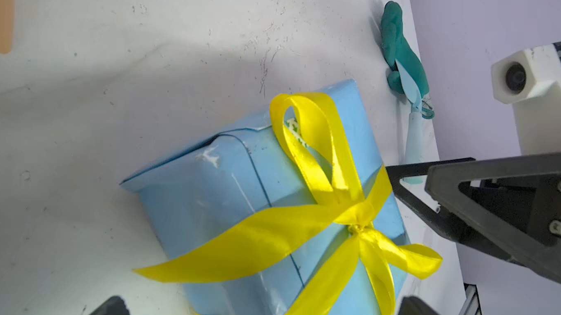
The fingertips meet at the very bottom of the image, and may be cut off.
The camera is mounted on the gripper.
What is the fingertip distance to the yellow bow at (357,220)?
7.4 cm.
